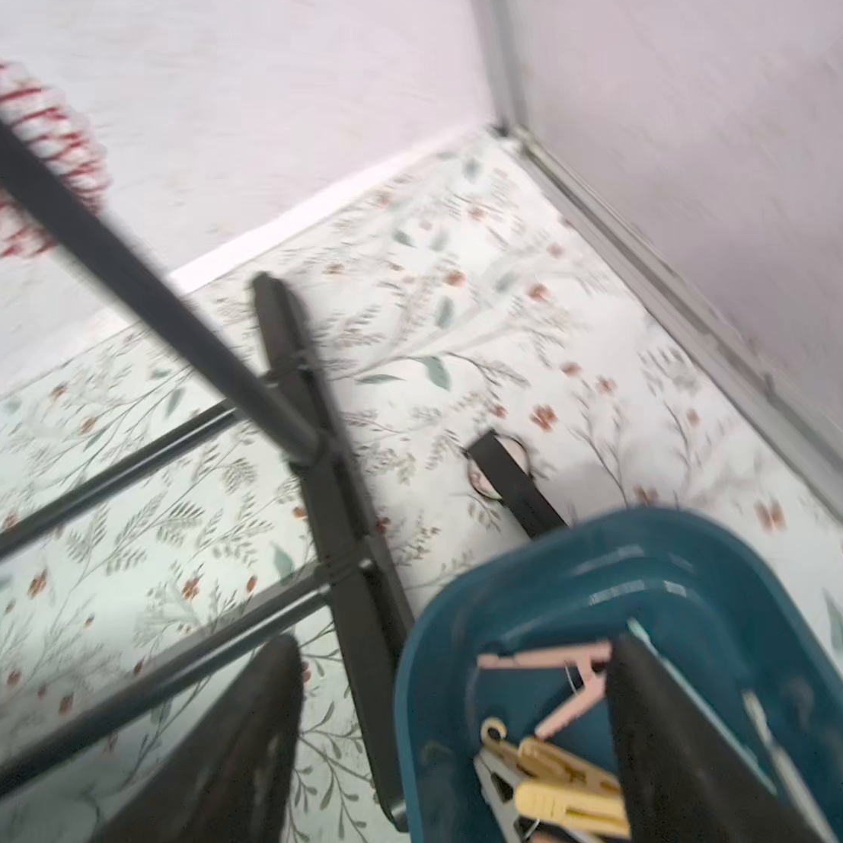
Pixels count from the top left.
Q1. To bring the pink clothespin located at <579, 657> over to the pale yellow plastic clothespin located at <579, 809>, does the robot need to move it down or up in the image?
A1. Down.

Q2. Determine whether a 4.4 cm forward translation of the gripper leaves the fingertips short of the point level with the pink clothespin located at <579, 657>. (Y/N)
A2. Y.

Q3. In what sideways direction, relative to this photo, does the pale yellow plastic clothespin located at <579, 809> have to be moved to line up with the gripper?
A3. Left.

